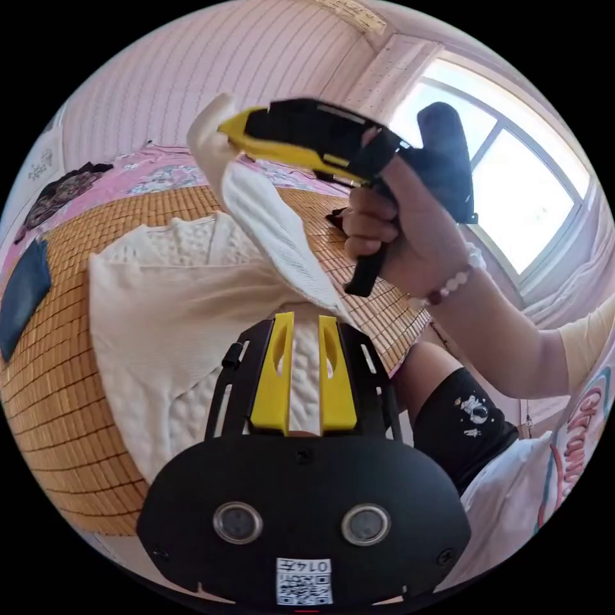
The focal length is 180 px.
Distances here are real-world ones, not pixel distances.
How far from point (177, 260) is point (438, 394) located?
60.0cm

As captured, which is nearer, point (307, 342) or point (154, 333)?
point (154, 333)

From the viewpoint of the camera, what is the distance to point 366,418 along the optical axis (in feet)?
0.200

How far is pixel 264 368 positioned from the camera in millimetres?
80

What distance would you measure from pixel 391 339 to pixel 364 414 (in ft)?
1.206

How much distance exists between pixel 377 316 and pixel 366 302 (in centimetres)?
4.5

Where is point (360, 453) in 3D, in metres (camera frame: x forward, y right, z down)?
(0.045, 0.016, 0.044)

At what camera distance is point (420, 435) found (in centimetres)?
29.8

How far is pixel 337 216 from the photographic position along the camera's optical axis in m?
0.614

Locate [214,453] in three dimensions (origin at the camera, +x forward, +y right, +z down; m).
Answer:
(0.043, -0.031, 0.045)

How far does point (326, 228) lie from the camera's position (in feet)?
1.937

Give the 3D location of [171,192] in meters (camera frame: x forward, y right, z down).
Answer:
(0.404, -0.457, -0.398)

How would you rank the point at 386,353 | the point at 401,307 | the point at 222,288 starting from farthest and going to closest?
1. the point at 401,307
2. the point at 386,353
3. the point at 222,288

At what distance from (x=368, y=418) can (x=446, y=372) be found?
0.402 metres

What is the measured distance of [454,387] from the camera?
0.963ft

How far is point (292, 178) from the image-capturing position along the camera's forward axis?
848 mm

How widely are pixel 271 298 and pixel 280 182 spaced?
0.751 m

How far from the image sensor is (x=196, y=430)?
158 mm

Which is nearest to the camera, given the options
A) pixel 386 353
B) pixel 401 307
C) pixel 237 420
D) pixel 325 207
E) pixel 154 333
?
pixel 237 420

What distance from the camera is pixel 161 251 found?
10.77 inches

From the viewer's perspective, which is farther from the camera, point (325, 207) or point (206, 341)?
point (325, 207)

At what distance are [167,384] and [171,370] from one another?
0.060 ft

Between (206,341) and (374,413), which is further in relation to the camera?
(206,341)
